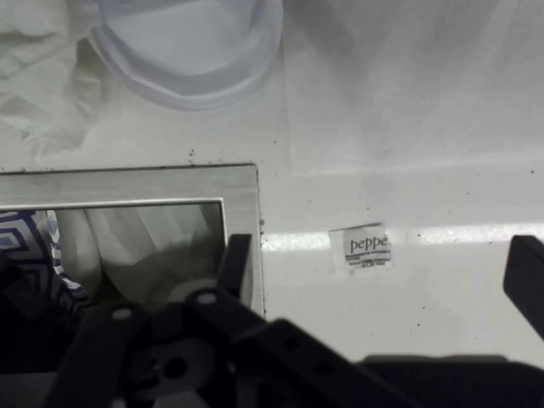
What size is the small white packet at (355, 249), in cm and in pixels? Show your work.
True size ≈ 2.9 cm
Endpoints: (333, 254), (390, 243)
Apparent size = √((390 - 333)² + (254 - 243)²) = 58 px
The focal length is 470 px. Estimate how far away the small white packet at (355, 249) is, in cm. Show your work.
Distance = focal length × true size / apparent size = 470 × 2.9 / 58 = 23.5 cm
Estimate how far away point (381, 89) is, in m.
0.211
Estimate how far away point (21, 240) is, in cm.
45.4
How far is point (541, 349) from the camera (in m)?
0.261
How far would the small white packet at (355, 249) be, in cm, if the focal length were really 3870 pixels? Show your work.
Distance = focal length × true size / apparent size = 3870 × 2.9 / 58 = 193.5 cm
